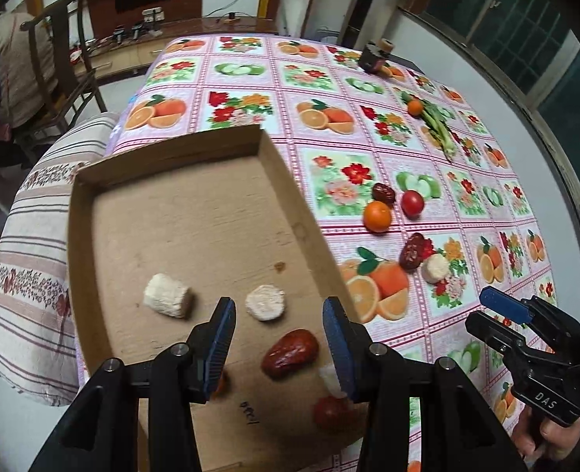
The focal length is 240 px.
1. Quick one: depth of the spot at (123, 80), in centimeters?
About 131.0 centimeters.
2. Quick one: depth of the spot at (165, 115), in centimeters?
About 26.1 centimeters.
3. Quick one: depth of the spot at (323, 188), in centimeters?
About 26.8 centimeters.
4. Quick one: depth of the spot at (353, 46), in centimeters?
About 152.1 centimeters.
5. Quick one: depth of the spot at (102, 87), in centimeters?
About 125.0 centimeters.
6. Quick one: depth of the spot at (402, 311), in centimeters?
About 22.7 centimeters.
